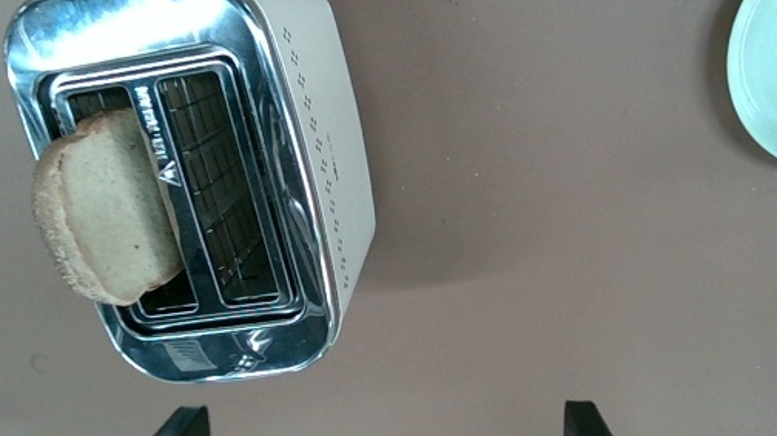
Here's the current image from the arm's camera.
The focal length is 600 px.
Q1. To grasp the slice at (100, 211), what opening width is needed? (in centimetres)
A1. That'd be about 6.7 centimetres.

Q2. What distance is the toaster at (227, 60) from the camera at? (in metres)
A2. 0.310 metres.

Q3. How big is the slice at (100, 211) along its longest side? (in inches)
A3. I'd put the slice at (100, 211) at 3.8 inches.

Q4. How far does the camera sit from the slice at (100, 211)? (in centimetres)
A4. 31.8 centimetres from the camera.

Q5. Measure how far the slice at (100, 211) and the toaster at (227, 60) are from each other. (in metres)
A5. It's about 0.106 metres.

